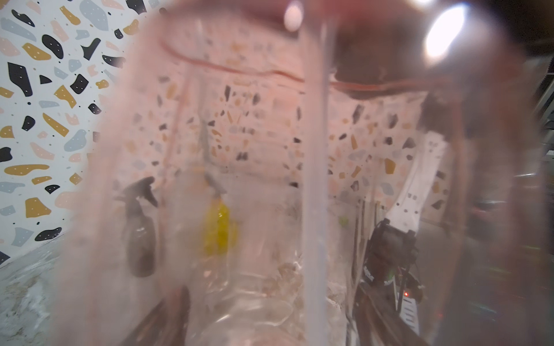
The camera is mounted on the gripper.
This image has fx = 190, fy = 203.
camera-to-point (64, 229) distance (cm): 51.9
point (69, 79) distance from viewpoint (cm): 46.3
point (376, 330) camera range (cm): 7.0
